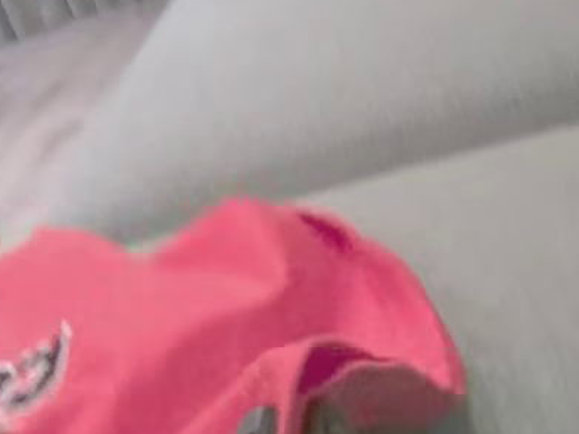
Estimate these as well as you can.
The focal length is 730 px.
Query: distance from camera to the surface at <189, 147>? Answer in centimetres. Number only.
Result: 58.1
Query: For this image, determine the depth of the surface at <108, 140>. Answer in centimetres. Number only.
Result: 64.8
Query: need distance the surface at <399, 21> to the surface at <506, 418>
Answer in centimetres. Number only.
Result: 48.7
Query: How far into the scene is the surface at <95, 208>, counting from the camera? Answer in centimetres. Number only.
Result: 58.1
Query: Depth estimate for the surface at <274, 140>, please. Answer in centimetres. Number only.
Result: 55.8
Query: Let me know the depth of the surface at <181, 44>. Answer in centimetres. Number only.
Result: 80.1
Query: At what distance from the camera does the surface at <506, 418> appear? Answer in centimetres. Number only.
Result: 19.2
Query: For this image, is the surface at <399, 21> less than 41 cm away from the camera?
Result: no
